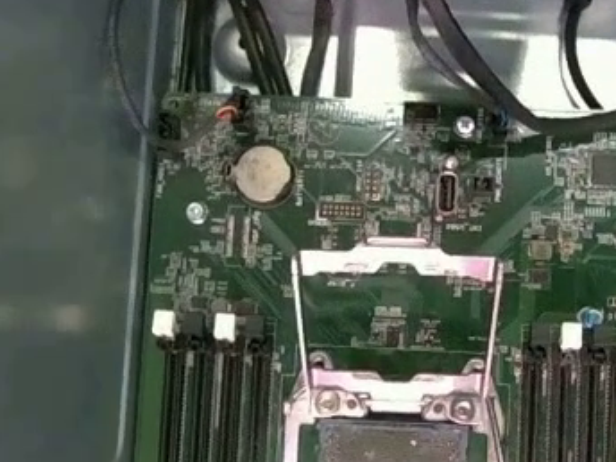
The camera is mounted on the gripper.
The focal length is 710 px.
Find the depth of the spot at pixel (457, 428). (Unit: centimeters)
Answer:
Roughly 23.6 cm.
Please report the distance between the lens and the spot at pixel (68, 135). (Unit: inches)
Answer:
That's 8.3 in.
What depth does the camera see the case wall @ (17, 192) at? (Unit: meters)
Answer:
Maybe 0.184 m.
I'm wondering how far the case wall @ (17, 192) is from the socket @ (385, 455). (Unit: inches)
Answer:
It comes to 5.5 in.
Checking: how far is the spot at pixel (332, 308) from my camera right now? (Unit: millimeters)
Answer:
Close to 251 mm.
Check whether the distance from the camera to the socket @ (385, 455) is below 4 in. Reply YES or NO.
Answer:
NO.
